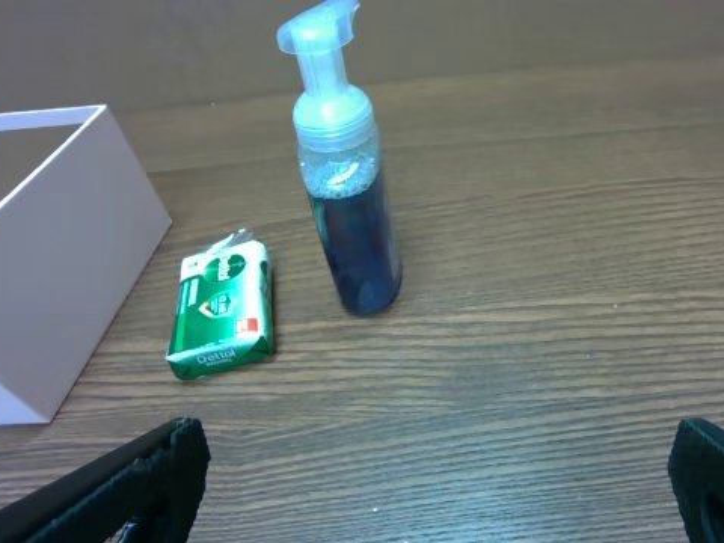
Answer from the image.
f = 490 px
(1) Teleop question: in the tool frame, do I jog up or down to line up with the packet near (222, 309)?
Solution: Down.
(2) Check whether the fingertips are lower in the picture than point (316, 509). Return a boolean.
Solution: False.
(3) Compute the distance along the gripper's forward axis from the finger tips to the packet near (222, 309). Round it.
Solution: 0.18 m.
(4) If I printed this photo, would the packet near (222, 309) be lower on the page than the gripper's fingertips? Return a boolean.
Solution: False.
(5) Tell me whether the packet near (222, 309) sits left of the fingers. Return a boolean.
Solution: True
